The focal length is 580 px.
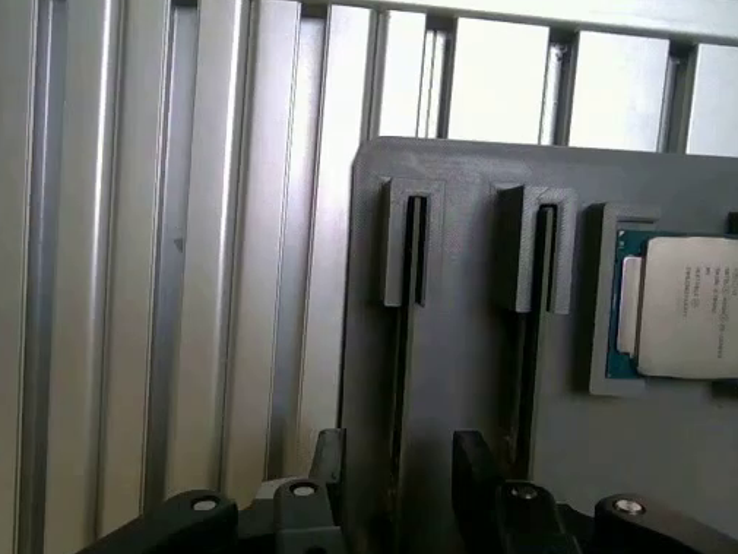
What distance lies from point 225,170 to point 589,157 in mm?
115

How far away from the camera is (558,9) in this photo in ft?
0.613

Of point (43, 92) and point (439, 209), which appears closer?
point (439, 209)

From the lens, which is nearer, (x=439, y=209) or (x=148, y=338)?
(x=439, y=209)

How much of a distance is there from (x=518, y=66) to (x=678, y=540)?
0.146 meters

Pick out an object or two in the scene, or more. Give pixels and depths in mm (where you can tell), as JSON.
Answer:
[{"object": "cpu", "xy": [699, 306], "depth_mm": 173}, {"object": "ram", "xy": [399, 366]}, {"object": "grey holder", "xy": [458, 366], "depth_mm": 183}]

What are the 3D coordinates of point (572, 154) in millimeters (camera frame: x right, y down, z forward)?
(64, -39, 182)

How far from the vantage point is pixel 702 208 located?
18.5cm

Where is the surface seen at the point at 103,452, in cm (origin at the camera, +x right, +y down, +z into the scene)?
(-8.8, 5.8, 18.6)

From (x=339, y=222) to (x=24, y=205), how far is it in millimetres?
101

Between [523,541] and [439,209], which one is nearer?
[523,541]

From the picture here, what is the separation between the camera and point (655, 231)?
0.173 m

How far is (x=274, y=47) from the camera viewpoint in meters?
0.182

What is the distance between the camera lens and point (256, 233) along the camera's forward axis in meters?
0.185

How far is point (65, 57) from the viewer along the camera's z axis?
180mm

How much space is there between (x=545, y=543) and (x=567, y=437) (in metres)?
0.105

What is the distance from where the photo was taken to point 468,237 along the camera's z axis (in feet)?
0.595

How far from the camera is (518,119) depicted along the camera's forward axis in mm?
188
